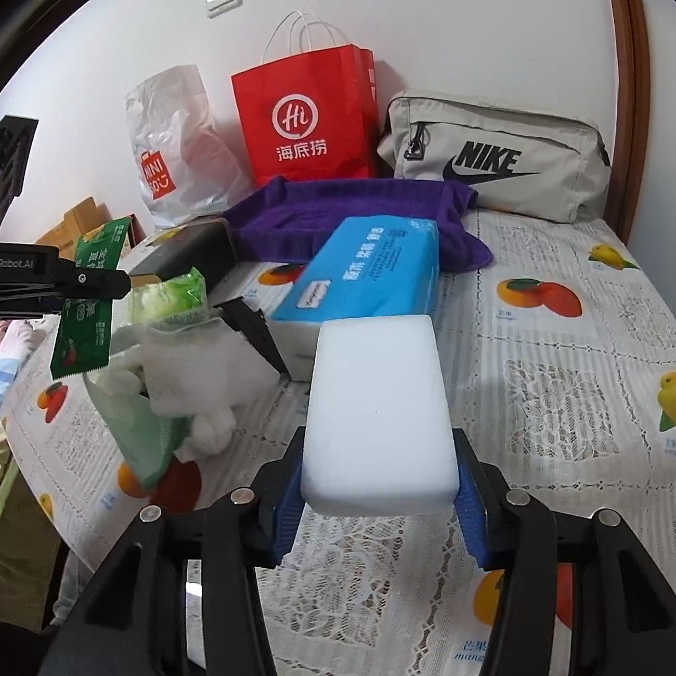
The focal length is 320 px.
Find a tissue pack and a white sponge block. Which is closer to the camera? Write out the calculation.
Tissue pack: pixel (378, 266), depth ~ 20.4 cm
White sponge block: pixel (378, 437), depth ~ 10.1 cm
Compare the depths: 10.1 < 20.4
Closer: white sponge block
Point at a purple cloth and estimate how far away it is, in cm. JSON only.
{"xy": [285, 221], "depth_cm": 42.1}
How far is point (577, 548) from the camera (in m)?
0.058
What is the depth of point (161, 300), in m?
0.214
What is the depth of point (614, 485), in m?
0.137
